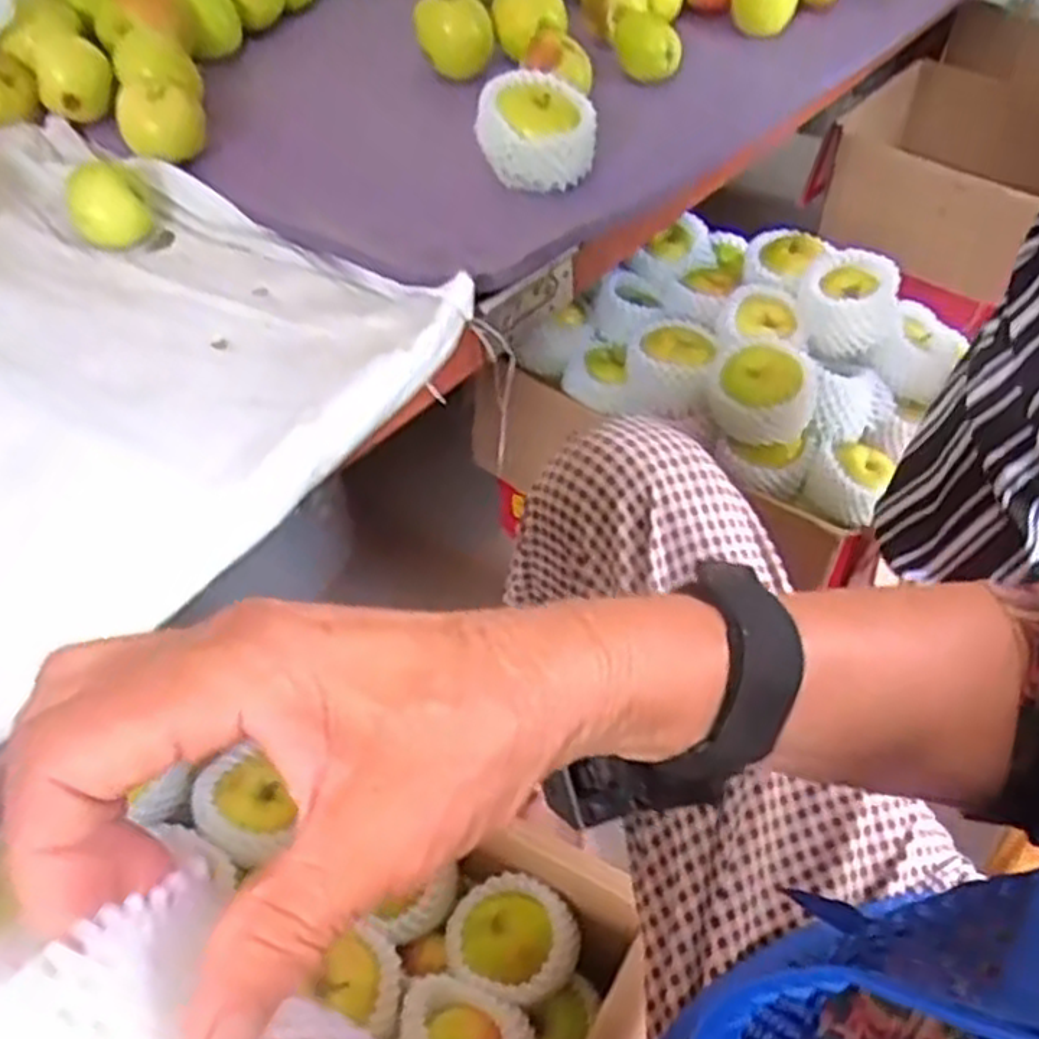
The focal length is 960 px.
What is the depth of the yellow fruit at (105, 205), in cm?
65.8
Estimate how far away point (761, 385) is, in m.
0.753
